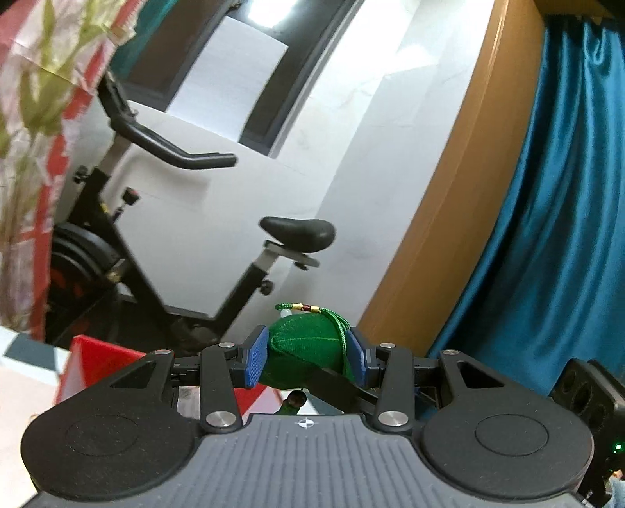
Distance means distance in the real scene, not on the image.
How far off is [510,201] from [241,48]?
3.953 ft

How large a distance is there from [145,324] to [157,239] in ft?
1.12

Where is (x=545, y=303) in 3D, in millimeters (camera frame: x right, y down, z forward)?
(493, 85, 451)

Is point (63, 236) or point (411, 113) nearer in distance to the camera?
point (63, 236)

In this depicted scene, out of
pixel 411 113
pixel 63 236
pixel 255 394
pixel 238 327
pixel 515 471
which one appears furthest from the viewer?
pixel 238 327

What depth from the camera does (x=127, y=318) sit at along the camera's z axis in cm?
78.6

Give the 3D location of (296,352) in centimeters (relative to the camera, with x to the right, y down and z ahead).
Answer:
(-0.5, 4.2, 13.4)

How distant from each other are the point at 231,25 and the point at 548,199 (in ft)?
4.46

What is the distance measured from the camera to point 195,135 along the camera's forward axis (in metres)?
0.96

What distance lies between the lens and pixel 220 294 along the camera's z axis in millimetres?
1163

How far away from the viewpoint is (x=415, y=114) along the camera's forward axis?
2.789 feet

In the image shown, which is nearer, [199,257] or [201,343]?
[201,343]

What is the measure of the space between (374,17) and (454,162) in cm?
93.6

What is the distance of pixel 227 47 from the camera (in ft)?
3.16

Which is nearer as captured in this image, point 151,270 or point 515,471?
point 515,471

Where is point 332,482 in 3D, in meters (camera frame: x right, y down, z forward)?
(0.004, 0.037, 0.039)

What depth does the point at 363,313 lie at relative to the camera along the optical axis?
814 millimetres

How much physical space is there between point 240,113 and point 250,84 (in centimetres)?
13.7

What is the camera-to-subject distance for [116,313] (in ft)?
2.47

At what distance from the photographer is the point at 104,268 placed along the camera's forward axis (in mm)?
691

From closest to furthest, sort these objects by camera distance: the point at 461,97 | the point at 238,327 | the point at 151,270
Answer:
the point at 461,97 < the point at 151,270 < the point at 238,327

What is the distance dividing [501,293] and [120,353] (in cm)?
84.4

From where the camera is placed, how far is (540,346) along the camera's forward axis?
1.423ft
